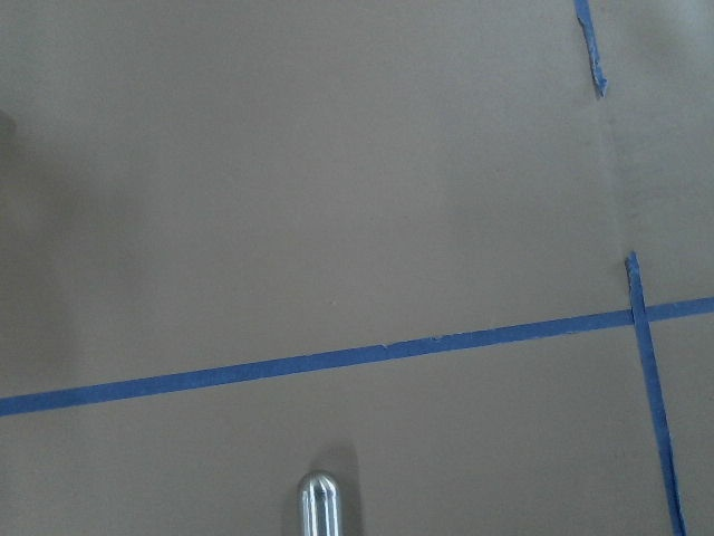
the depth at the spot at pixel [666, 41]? 0.356 m
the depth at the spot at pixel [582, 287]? 0.330 m
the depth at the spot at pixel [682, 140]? 0.349 m
